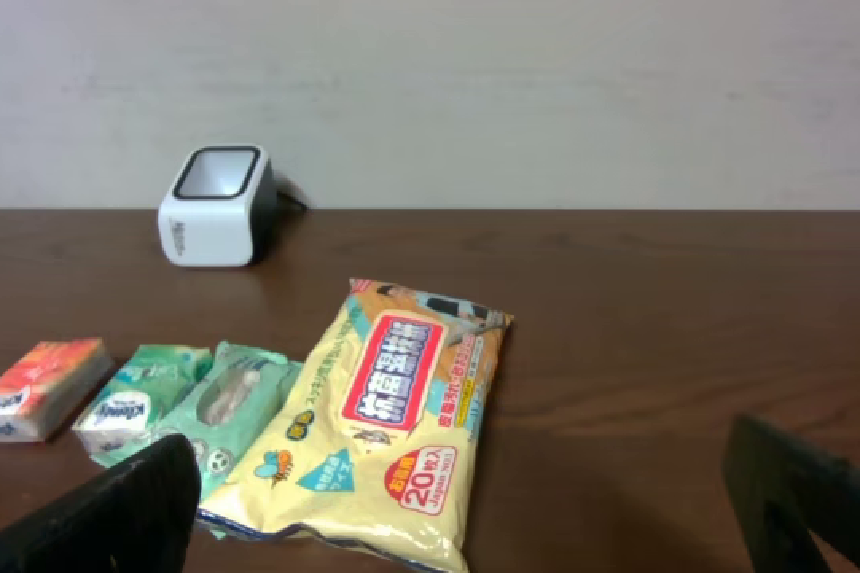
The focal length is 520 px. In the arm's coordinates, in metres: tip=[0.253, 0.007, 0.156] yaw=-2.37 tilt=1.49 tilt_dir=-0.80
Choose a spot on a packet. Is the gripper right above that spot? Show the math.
Packet: pixel (164, 368)
Where the gripper would land: below the image
Offset right in the image ≈ -0.179 m
Offset up in the image ≈ 0.187 m
Image right, in the arm's axes = (cos(yaw), sin(yaw)) = (cos(-2.37), sin(-2.37)) = (-0.717, -0.697)
Image up, in the arm's axes = (-sin(yaw), cos(yaw)) = (0.697, -0.717)
Move = offset right * image right + offset up * image up = -0.179 * (-0.717, -0.697) + 0.187 * (0.697, -0.717) = (0.259, -0.009) m
New position = tip + move = (0.253, 0.007) + (0.259, -0.009) = (0.512, -0.002) m
Length of the move = sqrt(0.259^2 + (-0.009)^2) = 0.259 m
Lined up (within 0.02 m)? 0.259 >= 0.02, so no
